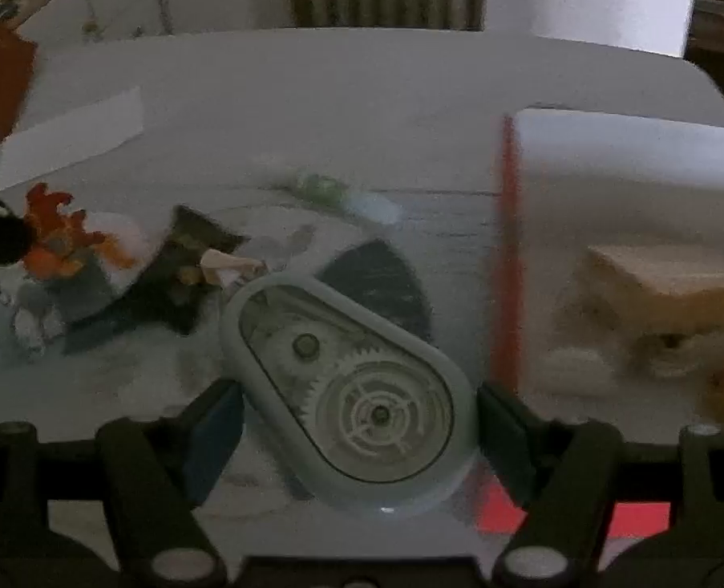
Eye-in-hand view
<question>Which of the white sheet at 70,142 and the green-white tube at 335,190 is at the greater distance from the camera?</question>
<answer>the white sheet</answer>
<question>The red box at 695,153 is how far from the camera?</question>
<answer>31.3 centimetres</answer>
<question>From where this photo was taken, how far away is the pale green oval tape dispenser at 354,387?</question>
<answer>13.8 centimetres</answer>
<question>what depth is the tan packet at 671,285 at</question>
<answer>27.8 centimetres</answer>
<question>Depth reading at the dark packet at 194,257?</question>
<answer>36.9 centimetres</answer>
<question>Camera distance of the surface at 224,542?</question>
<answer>27.7 centimetres</answer>
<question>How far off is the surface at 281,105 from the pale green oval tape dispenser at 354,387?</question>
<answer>45.2 centimetres</answer>
